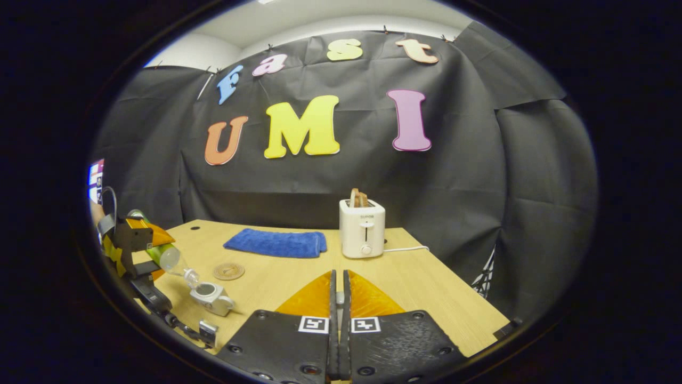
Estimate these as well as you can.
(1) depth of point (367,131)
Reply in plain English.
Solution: Relative to the camera, point (367,131) sits at a depth of 60.1 cm.
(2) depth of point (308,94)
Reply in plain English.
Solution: Relative to the camera, point (308,94) sits at a depth of 62.1 cm.
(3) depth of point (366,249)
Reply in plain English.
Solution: Relative to the camera, point (366,249) sits at a depth of 46.4 cm.
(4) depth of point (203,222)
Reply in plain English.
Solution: Relative to the camera, point (203,222) sits at a depth of 80.6 cm.
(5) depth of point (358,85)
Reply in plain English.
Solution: Relative to the camera, point (358,85) sits at a depth of 56.8 cm.
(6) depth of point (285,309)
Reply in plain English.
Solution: Relative to the camera, point (285,309) sits at a depth of 8.1 cm.
